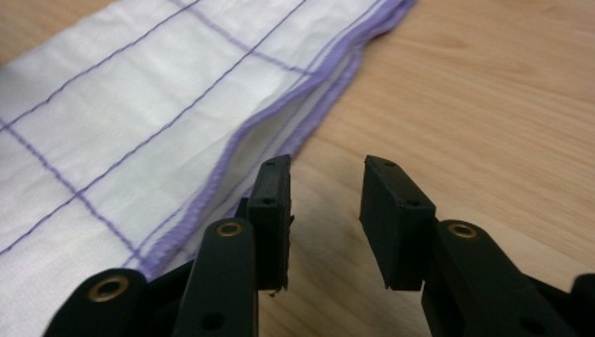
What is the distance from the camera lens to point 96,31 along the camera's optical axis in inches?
6.57

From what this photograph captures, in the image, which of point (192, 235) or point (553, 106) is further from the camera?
point (553, 106)

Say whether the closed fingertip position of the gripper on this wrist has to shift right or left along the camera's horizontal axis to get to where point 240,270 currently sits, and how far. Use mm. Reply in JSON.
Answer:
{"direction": "left", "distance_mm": 19}

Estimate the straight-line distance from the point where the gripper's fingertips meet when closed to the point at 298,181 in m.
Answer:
0.016

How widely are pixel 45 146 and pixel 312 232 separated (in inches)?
4.71

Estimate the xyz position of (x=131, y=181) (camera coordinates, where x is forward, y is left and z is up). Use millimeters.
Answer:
(123, 67, -6)

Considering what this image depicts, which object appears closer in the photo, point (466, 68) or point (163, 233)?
point (163, 233)

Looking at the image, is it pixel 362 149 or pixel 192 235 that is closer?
pixel 192 235

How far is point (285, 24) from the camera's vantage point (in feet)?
0.554

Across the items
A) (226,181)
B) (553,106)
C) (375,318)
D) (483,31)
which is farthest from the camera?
(483,31)

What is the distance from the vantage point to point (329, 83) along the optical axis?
0.149 metres

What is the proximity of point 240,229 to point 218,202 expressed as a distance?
0.054m

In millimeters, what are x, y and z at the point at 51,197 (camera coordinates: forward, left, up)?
(119, 96, -11)

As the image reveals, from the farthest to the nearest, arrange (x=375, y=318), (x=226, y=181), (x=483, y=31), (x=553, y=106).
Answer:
(x=483, y=31), (x=553, y=106), (x=226, y=181), (x=375, y=318)

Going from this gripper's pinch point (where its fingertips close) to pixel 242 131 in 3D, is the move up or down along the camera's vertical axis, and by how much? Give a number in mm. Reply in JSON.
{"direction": "up", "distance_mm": 22}

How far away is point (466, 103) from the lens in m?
0.148

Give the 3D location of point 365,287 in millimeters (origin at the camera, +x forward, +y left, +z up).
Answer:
(106, -24, -41)

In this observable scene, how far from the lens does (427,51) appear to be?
0.542 feet

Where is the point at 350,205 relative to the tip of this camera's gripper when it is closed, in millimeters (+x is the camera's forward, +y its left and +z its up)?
(8, -12, -8)

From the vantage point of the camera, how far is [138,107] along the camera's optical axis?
0.141m

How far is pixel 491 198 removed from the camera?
12.3 centimetres

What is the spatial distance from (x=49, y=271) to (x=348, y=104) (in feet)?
0.443

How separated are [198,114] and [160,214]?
4.8 centimetres

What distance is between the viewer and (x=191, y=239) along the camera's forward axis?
11.1cm

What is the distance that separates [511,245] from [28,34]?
25.4 centimetres

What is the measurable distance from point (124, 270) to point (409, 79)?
147mm

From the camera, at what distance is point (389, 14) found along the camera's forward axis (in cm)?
17.3
